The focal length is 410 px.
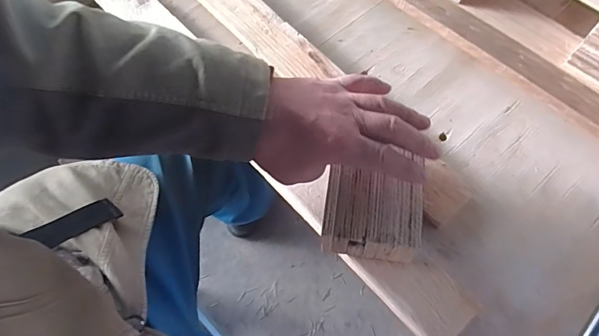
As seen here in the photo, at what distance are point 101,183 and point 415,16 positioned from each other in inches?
18.31

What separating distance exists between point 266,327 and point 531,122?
0.766 meters

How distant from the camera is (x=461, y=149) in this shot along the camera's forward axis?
0.491 m

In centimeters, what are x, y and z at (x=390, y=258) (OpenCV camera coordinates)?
(9.2, 9.2, 42.1)

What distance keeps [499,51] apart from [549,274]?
27.6cm

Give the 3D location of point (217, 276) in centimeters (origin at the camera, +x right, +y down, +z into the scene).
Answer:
(-20.9, 27.6, 105.3)

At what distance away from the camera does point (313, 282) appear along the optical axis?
1.054m

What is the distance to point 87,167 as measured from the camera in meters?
0.537

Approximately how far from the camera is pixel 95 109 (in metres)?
0.301

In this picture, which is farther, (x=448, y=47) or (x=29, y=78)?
(x=448, y=47)

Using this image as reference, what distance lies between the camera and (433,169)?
460 mm

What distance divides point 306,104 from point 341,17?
0.978ft

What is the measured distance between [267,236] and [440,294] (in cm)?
73.1

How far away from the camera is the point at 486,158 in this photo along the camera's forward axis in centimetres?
48.5

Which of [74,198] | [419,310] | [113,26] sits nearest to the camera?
[113,26]

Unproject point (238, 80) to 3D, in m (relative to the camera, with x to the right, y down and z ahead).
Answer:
(-0.047, -0.067, 0.319)

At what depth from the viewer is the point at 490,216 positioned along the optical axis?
0.452 meters

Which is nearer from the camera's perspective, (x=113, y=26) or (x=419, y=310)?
(x=113, y=26)

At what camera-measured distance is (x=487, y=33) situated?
1.783 ft

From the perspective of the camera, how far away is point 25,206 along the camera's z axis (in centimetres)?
46.1

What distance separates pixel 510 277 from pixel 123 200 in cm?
44.9

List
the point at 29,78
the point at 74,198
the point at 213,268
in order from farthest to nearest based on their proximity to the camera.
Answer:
the point at 213,268 → the point at 74,198 → the point at 29,78
